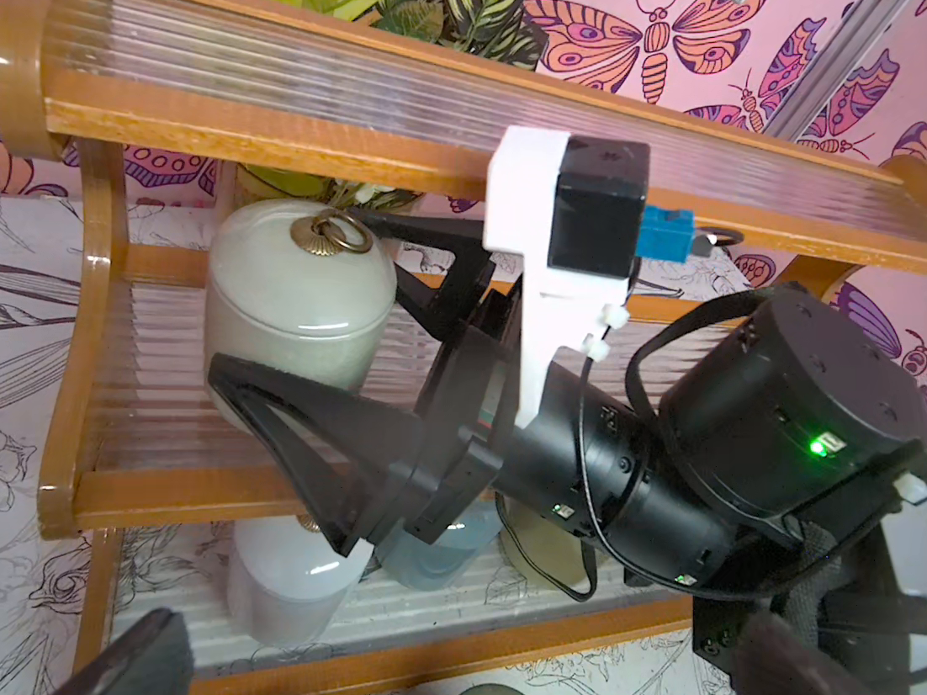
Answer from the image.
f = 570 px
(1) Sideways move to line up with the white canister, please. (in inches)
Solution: 3.5 inches left, roughly.
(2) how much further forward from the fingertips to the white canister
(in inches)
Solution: Roughly 5.2 inches.
